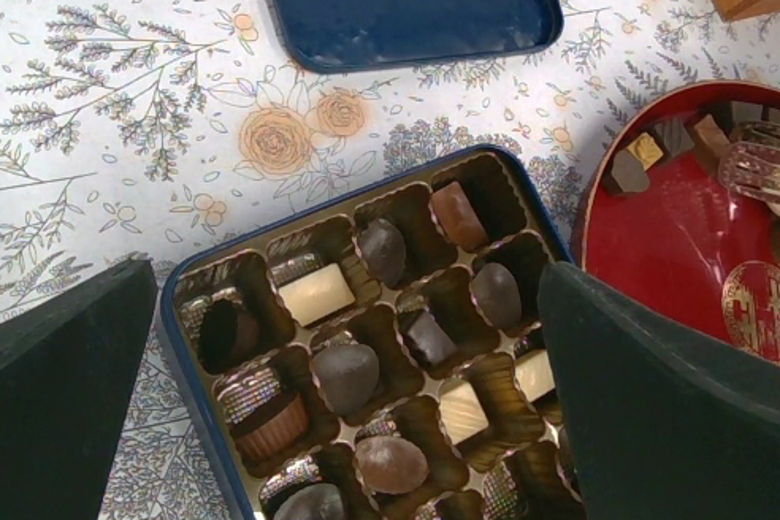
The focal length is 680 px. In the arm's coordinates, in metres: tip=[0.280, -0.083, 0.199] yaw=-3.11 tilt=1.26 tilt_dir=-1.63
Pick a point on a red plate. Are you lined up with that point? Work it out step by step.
Red plate: pixel (672, 241)
Spot straight below the gripper: (245, 356)
Error right in the picture ≈ 0.261 m
Error up in the picture ≈ 0.085 m
Picture right, in the arm's axes = (cos(yaw), sin(yaw)) = (cos(-3.11), sin(-3.11)) = (-1.000, -0.032)
Picture up, in the arm's axes = (-sin(yaw), cos(yaw)) = (0.032, -1.000)
Move = error right · picture right + error up · picture up = 0.261 · (-1.000, -0.032) + 0.085 · (0.032, -1.000) = (-0.258, -0.093) m
Target = tip + move = (0.280, -0.083) + (-0.258, -0.093) = (0.022, -0.176) m
Length of the move = √((-0.258)² + (-0.093)²) = 0.274 m
Lined up (within 0.02 m)? 0.274 ≥ 0.02, so no
